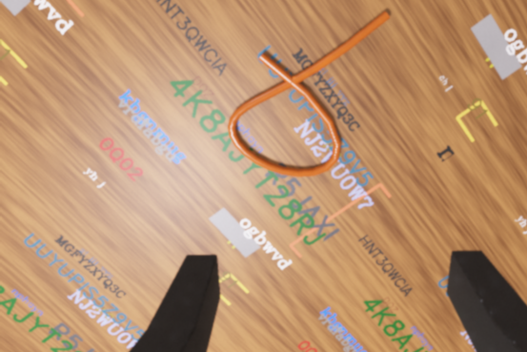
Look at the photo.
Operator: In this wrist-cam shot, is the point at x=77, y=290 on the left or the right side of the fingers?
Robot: Left, no doubt.
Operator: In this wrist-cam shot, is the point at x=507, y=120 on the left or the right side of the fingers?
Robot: Right, no doubt.
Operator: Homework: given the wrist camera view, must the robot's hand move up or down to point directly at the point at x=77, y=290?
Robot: Nudge it down.
